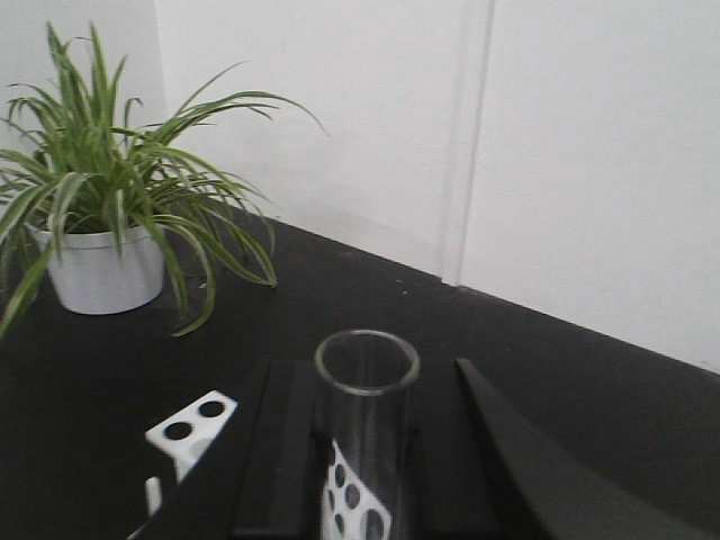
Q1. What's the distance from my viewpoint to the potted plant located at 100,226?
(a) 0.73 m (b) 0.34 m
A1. a

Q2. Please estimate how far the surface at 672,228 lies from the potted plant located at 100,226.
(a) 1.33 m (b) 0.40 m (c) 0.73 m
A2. c

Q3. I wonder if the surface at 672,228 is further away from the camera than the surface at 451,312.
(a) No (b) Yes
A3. a

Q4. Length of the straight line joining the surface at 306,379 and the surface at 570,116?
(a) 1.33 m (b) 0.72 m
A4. b

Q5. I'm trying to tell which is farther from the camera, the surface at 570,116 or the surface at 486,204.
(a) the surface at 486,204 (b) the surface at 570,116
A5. a

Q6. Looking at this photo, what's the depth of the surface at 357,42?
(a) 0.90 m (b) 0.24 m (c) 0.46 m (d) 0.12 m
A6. a

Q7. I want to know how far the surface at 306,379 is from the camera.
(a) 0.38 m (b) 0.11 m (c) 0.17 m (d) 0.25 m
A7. b

